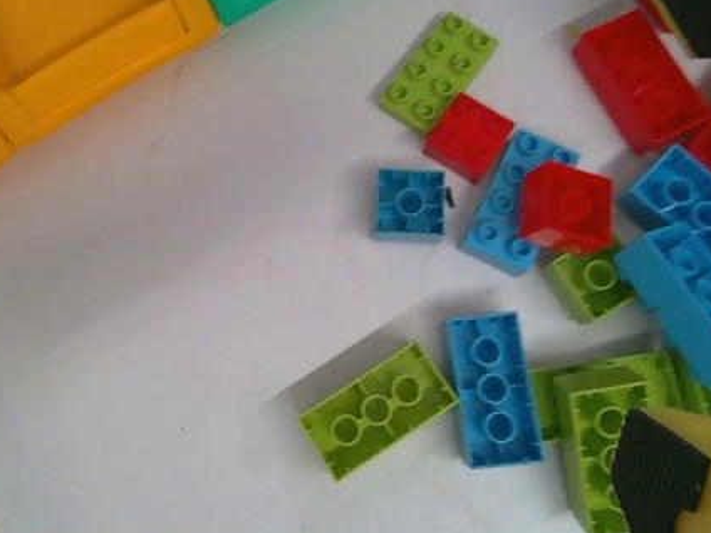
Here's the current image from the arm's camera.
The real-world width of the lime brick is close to 0.030 m.
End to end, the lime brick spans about 0.063 m.
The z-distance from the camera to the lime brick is 0.290 m.
